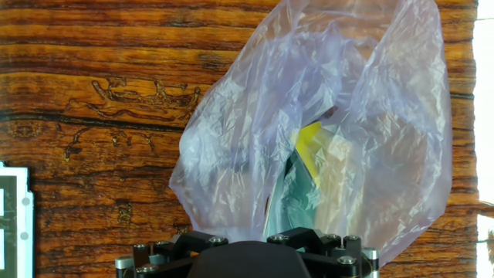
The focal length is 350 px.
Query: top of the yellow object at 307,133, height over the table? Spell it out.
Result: eleven centimetres
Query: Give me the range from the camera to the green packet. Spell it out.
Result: thirty-five centimetres
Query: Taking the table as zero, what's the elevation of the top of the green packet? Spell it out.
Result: eleven centimetres
